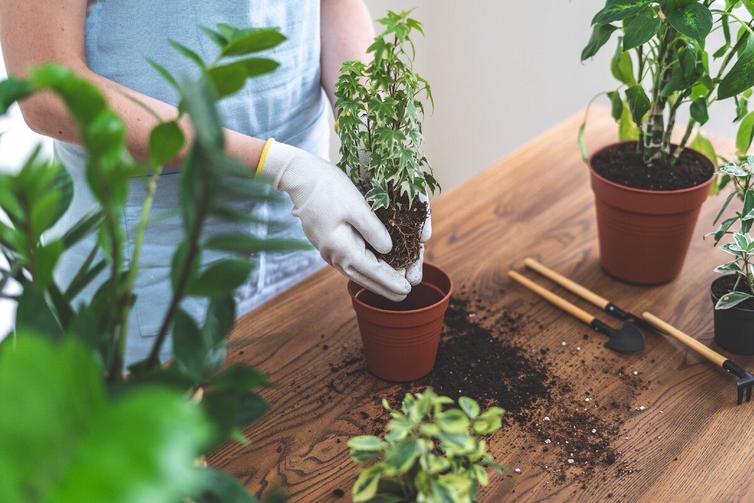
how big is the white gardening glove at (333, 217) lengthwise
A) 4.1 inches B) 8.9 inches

B)

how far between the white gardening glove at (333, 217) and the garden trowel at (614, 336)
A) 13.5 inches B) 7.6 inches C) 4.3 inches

A)

